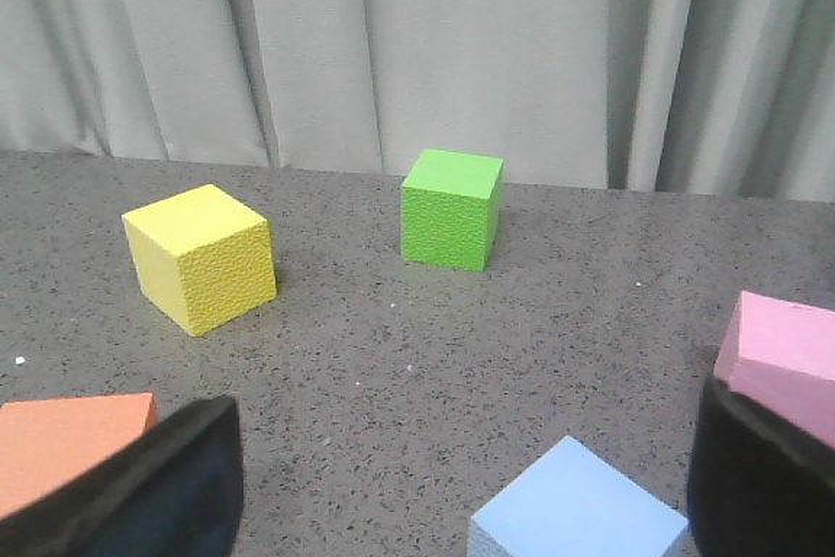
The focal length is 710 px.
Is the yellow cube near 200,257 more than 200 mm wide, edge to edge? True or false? False
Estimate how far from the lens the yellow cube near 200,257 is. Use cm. Around 40.9 cm.
